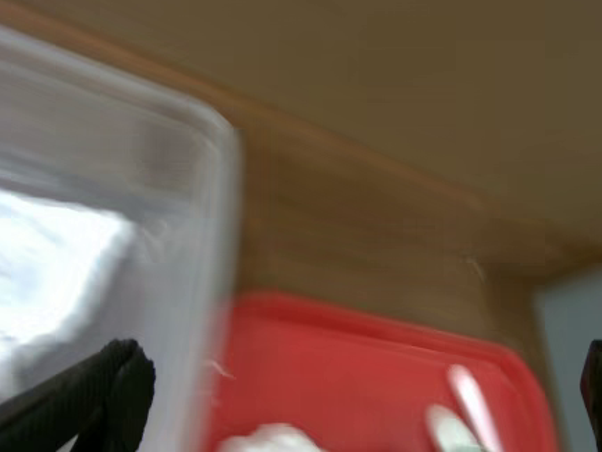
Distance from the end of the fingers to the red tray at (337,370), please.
231 mm

